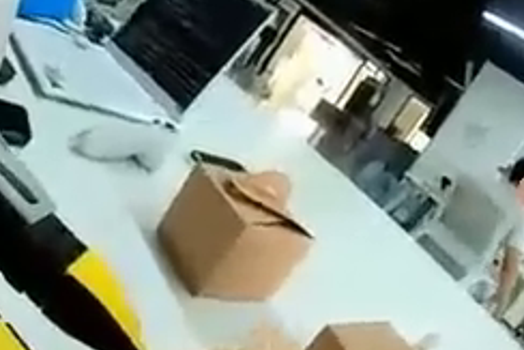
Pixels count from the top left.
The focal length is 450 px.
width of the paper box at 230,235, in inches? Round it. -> 6
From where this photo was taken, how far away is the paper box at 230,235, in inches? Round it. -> 14
